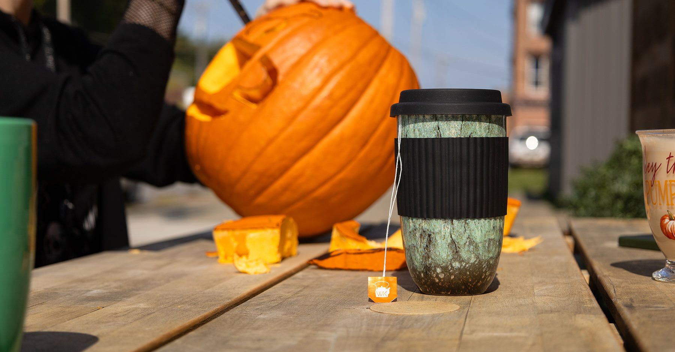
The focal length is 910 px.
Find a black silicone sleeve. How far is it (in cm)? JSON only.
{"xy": [453, 178], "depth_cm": 69.5}
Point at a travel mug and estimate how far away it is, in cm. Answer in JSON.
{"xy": [452, 186], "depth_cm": 69.5}
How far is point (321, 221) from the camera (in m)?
1.03
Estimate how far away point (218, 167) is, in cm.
100.2
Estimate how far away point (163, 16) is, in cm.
90.2
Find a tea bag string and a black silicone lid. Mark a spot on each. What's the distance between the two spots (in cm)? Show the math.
Tea bag string: pixel (393, 190), depth: about 76.0 cm
Black silicone lid: pixel (451, 103), depth: about 69.3 cm
Gap across the image: about 7.9 cm
Depth gap = 76.0 - 69.3 = 6.7 cm
Straight-line distance = sqrt(gap across the image^2 + depth gap^2) = sqrt(7.9^2 + 6.7^2) = 10.4 cm
